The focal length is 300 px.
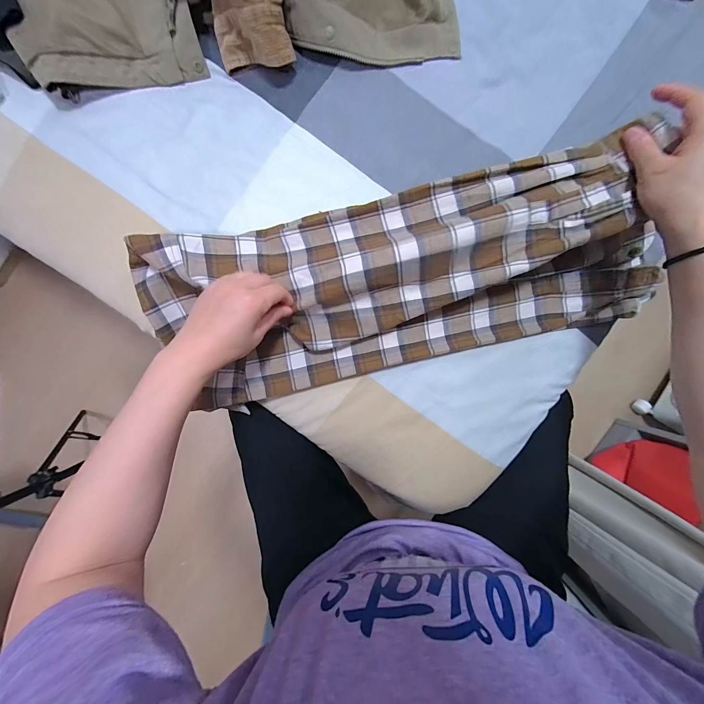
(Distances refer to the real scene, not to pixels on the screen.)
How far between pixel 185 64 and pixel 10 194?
31.0cm

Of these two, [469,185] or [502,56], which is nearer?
[469,185]

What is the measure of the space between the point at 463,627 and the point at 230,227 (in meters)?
0.506

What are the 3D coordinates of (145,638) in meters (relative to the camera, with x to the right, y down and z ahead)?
(-0.142, 0.197, 0.210)

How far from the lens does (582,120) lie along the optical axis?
0.435 m

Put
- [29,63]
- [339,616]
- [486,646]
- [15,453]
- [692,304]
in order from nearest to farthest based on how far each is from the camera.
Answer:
1. [486,646]
2. [339,616]
3. [692,304]
4. [29,63]
5. [15,453]

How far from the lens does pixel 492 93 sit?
43.6 centimetres

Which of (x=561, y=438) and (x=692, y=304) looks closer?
(x=692, y=304)

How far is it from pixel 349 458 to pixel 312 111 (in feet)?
1.667

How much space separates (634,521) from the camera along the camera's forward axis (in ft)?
2.233

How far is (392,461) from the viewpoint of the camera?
45.5 cm

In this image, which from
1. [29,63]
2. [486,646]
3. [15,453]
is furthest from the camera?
[15,453]

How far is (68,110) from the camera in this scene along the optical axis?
434mm

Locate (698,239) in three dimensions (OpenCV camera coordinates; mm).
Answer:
(334, -109, 294)

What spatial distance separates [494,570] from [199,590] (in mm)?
1092

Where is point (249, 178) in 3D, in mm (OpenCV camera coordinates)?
(-148, -250, 440)

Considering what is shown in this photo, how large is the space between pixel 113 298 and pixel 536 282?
2.077 ft

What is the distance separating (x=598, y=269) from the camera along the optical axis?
424mm

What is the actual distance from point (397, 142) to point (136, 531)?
56.1 centimetres

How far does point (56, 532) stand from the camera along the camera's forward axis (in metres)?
0.252

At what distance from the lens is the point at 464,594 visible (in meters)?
0.234

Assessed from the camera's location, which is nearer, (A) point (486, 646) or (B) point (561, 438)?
(A) point (486, 646)

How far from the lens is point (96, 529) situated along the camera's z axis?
0.835 feet
